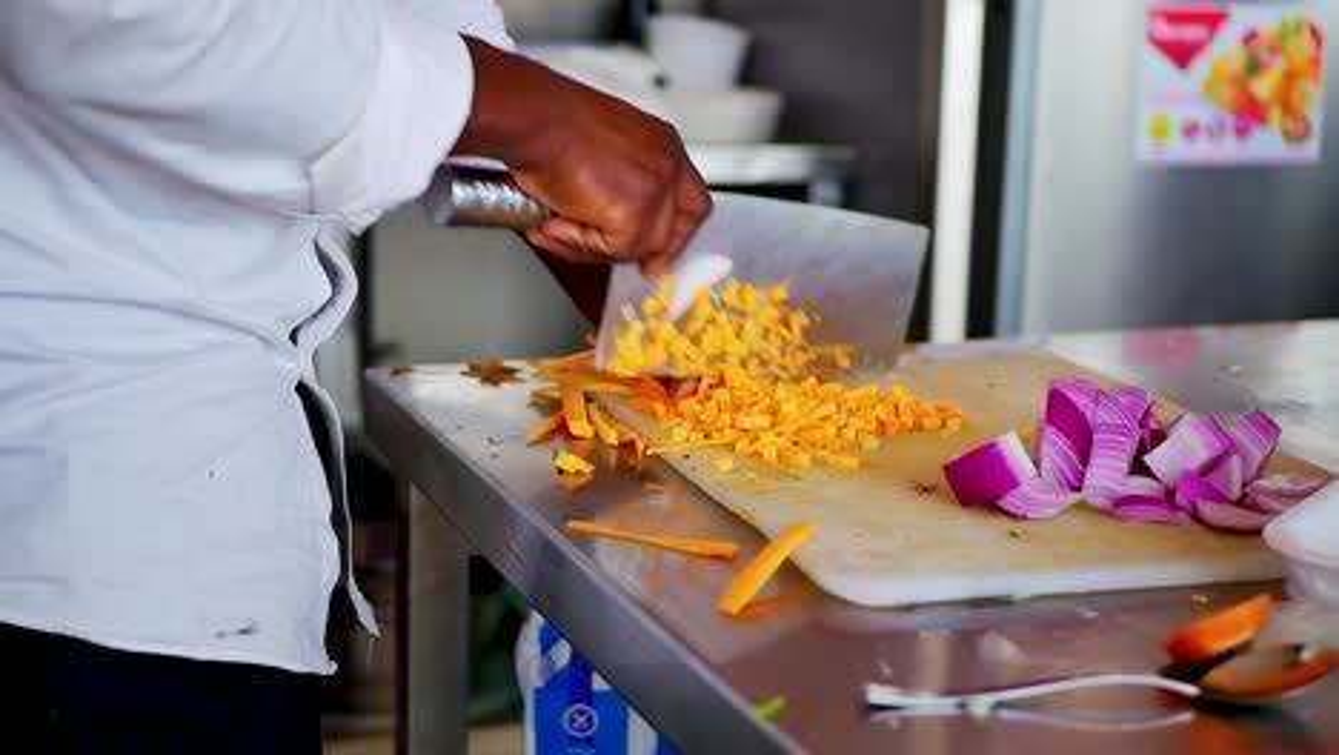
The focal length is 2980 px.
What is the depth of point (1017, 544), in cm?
147.3
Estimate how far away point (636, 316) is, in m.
1.70
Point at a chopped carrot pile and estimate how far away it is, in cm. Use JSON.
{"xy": [733, 387], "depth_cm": 169.6}
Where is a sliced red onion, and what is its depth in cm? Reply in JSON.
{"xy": [1111, 450], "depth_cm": 153.5}
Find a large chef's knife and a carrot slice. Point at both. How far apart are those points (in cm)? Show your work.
Large chef's knife: at (756, 250), depth: about 173.2 cm
Carrot slice: at (656, 539), depth: about 150.0 cm
Difference across the image: about 16.5 cm
Depth difference = 173.2 - 150.0 = 23.2 cm
Total distance = sqrt(difference across the image^2 + depth difference^2) = sqrt(16.5^2 + 23.2^2) = 28.5 cm
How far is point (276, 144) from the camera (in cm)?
143.9
